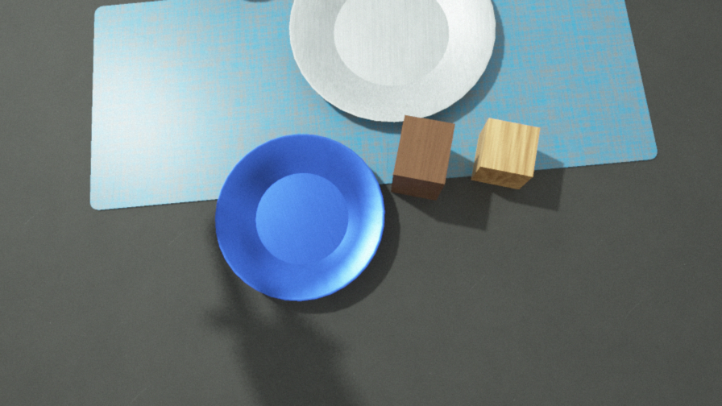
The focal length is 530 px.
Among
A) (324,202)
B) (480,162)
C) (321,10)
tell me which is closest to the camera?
(480,162)

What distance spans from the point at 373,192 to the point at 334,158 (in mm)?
57

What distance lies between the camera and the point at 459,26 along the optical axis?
0.61 m

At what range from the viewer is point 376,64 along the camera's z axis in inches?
23.82

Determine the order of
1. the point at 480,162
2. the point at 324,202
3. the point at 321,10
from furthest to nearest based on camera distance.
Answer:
1. the point at 321,10
2. the point at 324,202
3. the point at 480,162

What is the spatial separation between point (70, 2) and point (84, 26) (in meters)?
0.04

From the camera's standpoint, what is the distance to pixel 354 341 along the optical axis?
0.55 metres

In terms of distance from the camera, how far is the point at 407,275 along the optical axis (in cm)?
55.9

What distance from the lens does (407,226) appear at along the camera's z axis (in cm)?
57.0

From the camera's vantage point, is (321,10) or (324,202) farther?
(321,10)

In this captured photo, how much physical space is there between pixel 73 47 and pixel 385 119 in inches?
15.01

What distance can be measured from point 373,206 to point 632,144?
0.966ft

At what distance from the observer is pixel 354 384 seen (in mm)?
537

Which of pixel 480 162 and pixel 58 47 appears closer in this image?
pixel 480 162

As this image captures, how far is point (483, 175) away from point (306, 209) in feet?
0.62

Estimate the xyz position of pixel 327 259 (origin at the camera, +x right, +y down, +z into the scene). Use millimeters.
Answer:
(-35, 60, 557)

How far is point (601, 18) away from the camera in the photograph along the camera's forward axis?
615 mm

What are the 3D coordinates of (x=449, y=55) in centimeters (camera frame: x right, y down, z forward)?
(10.0, -16.7, 60.3)

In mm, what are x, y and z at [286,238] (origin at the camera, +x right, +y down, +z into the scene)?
(-79, 38, 565)

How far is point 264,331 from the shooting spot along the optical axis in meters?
0.55

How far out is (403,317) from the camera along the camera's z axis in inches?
21.65

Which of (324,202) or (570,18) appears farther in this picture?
(570,18)

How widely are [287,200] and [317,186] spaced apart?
1.44 inches
